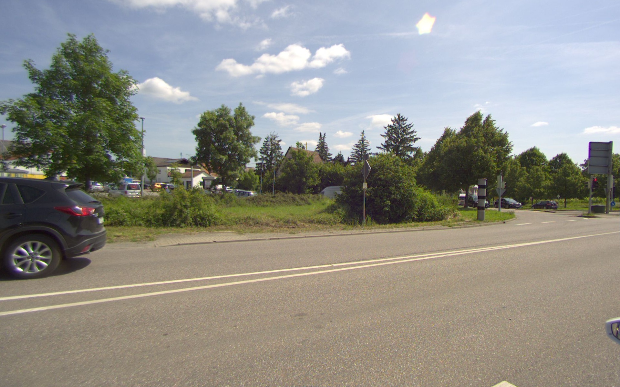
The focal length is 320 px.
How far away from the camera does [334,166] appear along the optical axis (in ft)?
166

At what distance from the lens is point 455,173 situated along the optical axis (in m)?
32.4

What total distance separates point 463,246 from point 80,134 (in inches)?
922

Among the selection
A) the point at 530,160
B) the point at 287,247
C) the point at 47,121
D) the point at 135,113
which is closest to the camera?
the point at 287,247

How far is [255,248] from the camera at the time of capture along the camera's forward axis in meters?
8.28

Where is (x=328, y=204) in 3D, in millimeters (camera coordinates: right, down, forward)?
(1143, 610, 22171)

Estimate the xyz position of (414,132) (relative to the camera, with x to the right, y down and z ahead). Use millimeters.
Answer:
(21469, -12890, 66922)

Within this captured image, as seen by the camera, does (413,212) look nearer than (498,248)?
No

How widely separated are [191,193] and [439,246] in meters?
11.1

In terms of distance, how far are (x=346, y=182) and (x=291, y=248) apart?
15969 millimetres

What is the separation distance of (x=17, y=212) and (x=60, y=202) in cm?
57

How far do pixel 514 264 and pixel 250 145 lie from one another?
75.5 ft

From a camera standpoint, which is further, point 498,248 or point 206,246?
point 498,248

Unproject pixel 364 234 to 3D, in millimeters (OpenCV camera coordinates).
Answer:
(1839, 1324, 11190)

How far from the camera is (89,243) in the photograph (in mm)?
5709

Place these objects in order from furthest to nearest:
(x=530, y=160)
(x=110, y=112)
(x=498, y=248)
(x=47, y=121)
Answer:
(x=530, y=160)
(x=110, y=112)
(x=47, y=121)
(x=498, y=248)

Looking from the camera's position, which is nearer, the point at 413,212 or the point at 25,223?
the point at 25,223

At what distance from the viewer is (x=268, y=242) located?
924 centimetres

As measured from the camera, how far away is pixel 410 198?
19978mm

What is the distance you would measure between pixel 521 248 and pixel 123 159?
67.5 ft

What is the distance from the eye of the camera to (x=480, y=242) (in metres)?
10.1

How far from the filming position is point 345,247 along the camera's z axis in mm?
8853

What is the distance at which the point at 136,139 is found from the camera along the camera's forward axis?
20075mm
